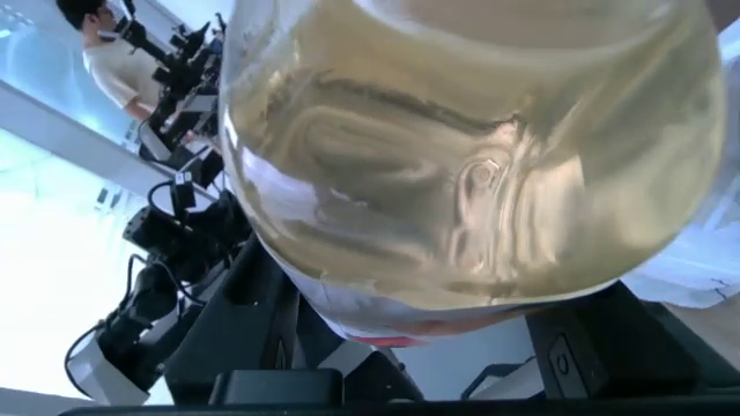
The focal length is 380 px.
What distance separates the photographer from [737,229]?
378 mm

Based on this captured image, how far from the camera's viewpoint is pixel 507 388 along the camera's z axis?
1005 mm

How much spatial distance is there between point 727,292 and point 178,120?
64.68 inches

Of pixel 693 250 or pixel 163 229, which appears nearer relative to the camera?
pixel 693 250

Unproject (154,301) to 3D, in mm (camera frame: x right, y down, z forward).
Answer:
(-316, 140, 556)

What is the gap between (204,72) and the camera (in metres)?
1.615

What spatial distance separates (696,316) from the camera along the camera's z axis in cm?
40.1

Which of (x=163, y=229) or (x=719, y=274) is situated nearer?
(x=719, y=274)

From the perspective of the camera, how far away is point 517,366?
3.410ft

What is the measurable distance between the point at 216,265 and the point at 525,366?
0.852 metres

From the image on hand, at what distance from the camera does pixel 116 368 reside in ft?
1.881

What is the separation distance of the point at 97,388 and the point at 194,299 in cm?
19.6

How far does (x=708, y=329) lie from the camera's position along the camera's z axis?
0.389 meters

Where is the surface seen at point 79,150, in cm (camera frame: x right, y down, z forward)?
(-192.5, -37.5, 249.6)

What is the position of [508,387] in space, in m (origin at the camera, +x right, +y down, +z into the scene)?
(0.375, 0.485, 1.005)

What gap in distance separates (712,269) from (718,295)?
0.207ft

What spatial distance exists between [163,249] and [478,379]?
0.946 meters

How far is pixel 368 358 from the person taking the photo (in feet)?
1.811

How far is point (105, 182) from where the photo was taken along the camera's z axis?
2650 millimetres

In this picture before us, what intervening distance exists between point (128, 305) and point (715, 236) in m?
0.744
